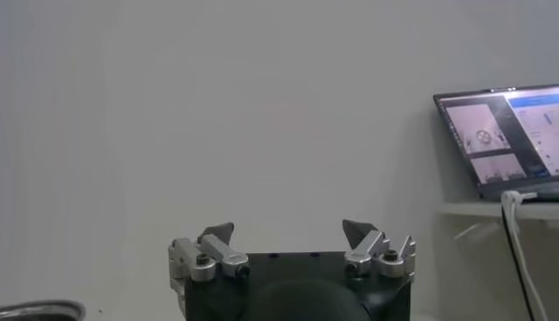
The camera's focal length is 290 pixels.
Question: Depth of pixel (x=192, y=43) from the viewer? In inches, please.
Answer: About 23.5 inches from the camera.

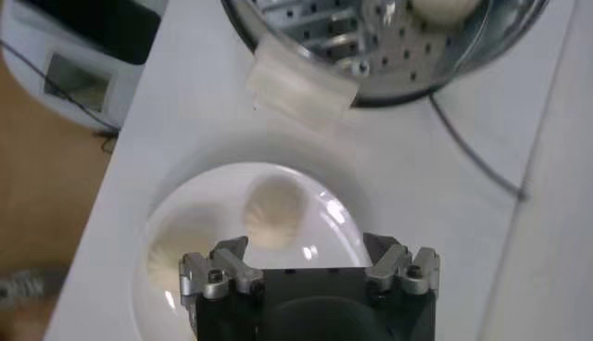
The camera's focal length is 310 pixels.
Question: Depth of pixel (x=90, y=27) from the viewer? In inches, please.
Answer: About 30.1 inches from the camera.

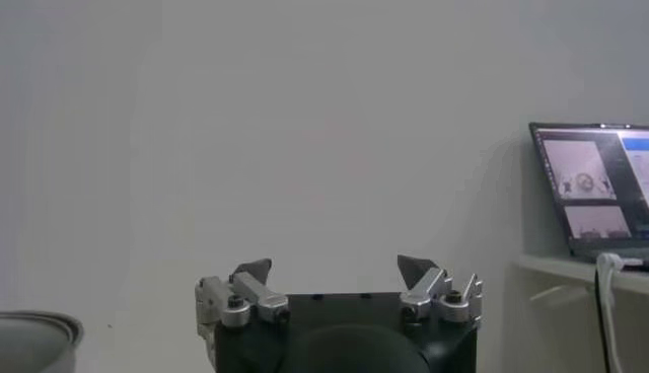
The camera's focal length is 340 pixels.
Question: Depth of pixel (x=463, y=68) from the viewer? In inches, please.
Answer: About 24.2 inches from the camera.

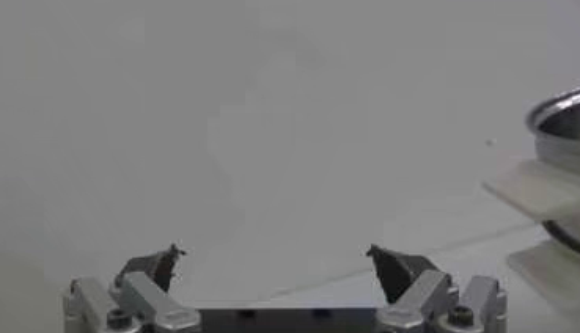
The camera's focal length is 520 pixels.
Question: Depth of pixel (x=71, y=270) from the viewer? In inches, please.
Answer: About 26.3 inches from the camera.

